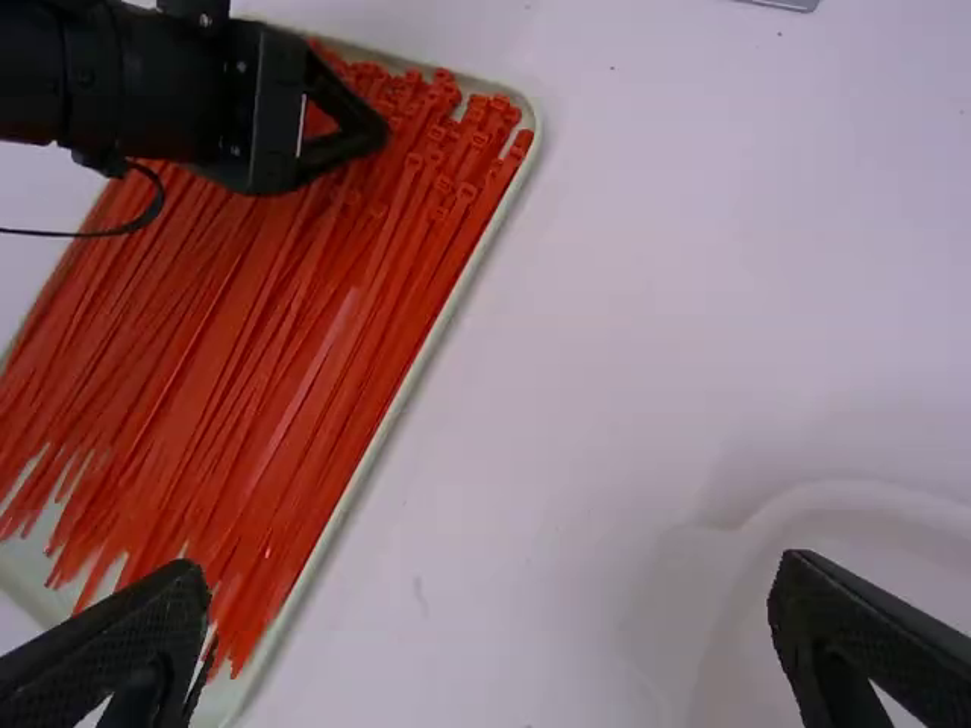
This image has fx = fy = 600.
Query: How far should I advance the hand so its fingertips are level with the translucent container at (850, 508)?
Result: 98 millimeters
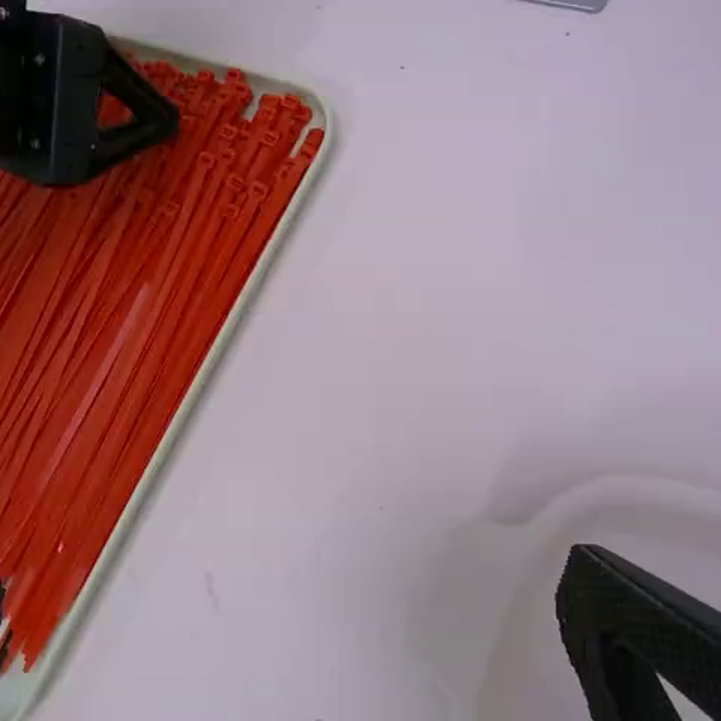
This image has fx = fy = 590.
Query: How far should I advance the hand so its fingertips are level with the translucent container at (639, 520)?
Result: 106 millimeters
